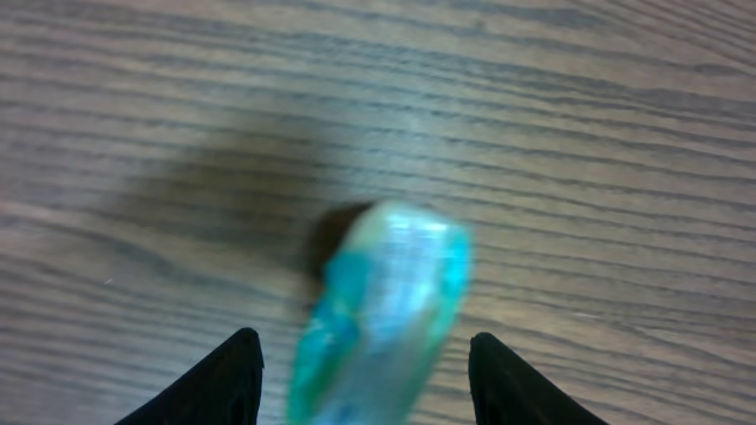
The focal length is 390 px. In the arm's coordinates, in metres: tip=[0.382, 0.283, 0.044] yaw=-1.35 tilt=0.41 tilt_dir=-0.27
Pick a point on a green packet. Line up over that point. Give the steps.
Green packet: at (397, 269)
Going straight down, the gripper lands at: (355, 311)
Offset right in the picture: about 0.014 m
Offset up in the picture: about 0.013 m
Picture right, in the arm's axes = (cos(yaw), sin(yaw)) = (cos(-1.35), sin(-1.35)) = (0.219, -0.976)
Picture up, in the arm's axes = (-sin(yaw), cos(yaw)) = (0.976, 0.219)
Move = offset right * picture right + offset up * picture up = 0.014 * (0.219, -0.976) + 0.013 * (0.976, 0.219) = (0.016, -0.011) m
Goal = tip + move = (0.382, 0.283) + (0.016, -0.011) = (0.398, 0.272) m
Length of the move = sqrt(0.016^2 + (-0.011)^2) = 0.019 m
Lined up before moving (within 0.02 m)? 0.019 < 0.02, so yes
